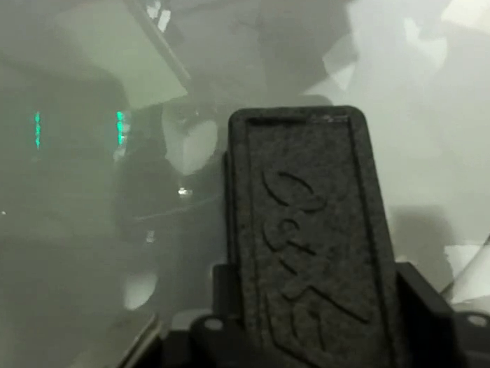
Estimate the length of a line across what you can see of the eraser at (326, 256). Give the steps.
Real size: about 4.7 cm
Endpoints: (239, 273), (391, 245)
Apparent size = sqrt((391 - 239)^2 + (273 - 245)^2) = 155 px
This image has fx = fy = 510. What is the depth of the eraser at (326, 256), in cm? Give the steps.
Distance from the camera = focal length * real size / apparent size = 510 * 4.7 / 155 = 15.5 cm
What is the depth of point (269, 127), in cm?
17.6
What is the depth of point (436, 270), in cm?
19.7
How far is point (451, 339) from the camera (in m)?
0.118
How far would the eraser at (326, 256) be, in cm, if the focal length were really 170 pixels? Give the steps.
Distance from the camera = focal length * real size / apparent size = 170 * 4.7 / 155 = 5.2 cm
